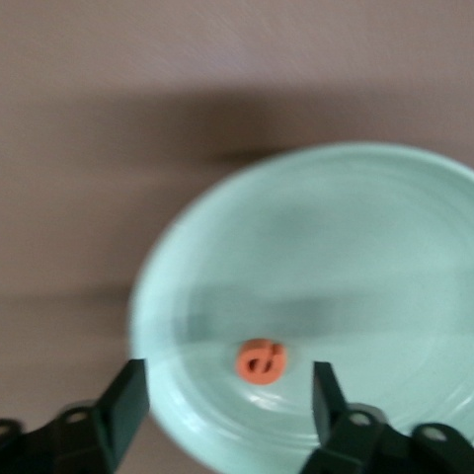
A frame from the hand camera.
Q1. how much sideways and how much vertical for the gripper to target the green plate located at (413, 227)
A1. right by 8.5 centimeters / up by 6.3 centimeters

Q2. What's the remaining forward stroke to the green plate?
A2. 2.3 centimeters

